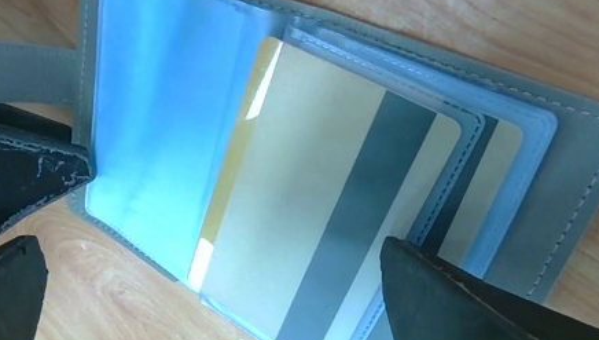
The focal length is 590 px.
* **distance camera to pixel (33, 326) (mm):** 125
* **spatial distance pixel (585, 15) to pixel (33, 326) (mm):** 137
* **pixel (363, 30) distance from lens (mm):** 154
* **Euclidean distance pixel (469, 101) to pixel (529, 143) (mm):** 16
* **range to pixel (535, 108) (mm):** 136
* **estimated 3D distance, pixel (530, 101) to pixel (535, 108) (mm):** 4
* **pixel (529, 143) z-depth (mm):** 136
